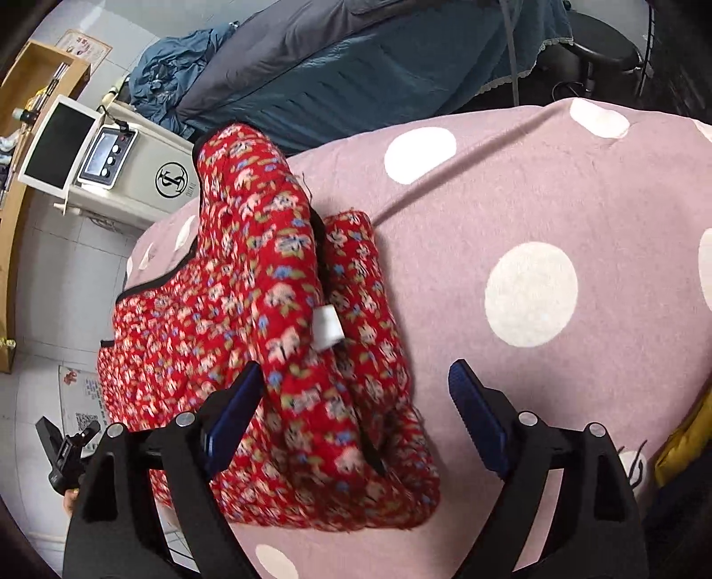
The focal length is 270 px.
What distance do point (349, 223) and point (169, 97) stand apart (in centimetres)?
143.1

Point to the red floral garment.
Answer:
(267,312)

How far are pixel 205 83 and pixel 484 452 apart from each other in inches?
51.57

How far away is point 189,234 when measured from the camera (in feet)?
1.303

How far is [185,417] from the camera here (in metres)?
0.071

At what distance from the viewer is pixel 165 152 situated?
0.746 meters

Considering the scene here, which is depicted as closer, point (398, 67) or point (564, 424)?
point (564, 424)

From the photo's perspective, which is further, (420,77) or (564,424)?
(420,77)

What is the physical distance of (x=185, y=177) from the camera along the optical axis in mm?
856

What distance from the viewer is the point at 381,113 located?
30.76 inches

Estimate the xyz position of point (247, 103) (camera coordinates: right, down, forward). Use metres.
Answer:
(-0.425, -0.749, 0.842)

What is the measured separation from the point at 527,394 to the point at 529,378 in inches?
0.39

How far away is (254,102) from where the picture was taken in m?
0.832

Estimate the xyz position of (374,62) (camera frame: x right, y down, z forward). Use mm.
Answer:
(55, -628, 551)

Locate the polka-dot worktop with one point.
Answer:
(556, 201)

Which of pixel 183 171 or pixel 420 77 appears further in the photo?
pixel 183 171

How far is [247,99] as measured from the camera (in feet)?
2.640

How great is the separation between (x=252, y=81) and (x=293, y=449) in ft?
3.440

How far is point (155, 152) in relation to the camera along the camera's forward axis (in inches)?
27.94
